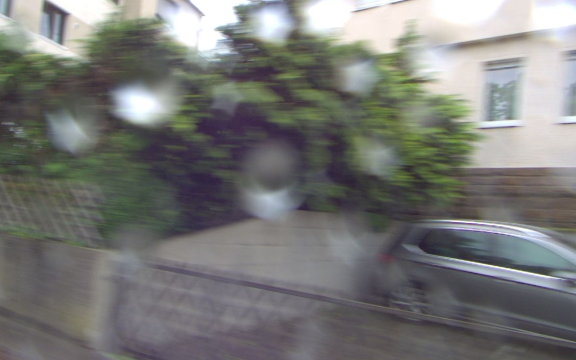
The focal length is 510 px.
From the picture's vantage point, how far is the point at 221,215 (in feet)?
21.5

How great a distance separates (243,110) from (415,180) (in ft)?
16.5

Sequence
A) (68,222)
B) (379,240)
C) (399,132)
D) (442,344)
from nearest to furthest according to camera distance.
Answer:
(68,222)
(442,344)
(399,132)
(379,240)

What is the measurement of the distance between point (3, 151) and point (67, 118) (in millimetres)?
908

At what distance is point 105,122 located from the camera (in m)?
5.35

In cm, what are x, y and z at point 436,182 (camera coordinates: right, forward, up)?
(257, 947, -7)

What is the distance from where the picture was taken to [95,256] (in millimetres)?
4585

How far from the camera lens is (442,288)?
7.74 m

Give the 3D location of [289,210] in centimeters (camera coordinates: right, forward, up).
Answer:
(1, 832, -47)

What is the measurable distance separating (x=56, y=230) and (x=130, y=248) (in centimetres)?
80

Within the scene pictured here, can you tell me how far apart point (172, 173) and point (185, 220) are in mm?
831

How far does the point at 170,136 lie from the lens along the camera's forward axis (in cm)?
485

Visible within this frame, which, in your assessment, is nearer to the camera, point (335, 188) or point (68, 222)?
point (68, 222)

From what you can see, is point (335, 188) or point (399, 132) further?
point (399, 132)

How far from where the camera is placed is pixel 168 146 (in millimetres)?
4871

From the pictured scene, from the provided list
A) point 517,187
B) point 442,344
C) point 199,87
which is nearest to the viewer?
point 199,87

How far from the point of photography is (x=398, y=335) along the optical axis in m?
7.30

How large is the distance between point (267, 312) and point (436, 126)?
4885 mm

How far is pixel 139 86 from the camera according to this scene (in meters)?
4.78

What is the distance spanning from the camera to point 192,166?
17.5ft

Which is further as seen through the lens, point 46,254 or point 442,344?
point 442,344

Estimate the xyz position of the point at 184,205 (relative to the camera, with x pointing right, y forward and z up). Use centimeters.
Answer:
(-120, 587, -28)

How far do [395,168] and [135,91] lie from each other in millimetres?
4419
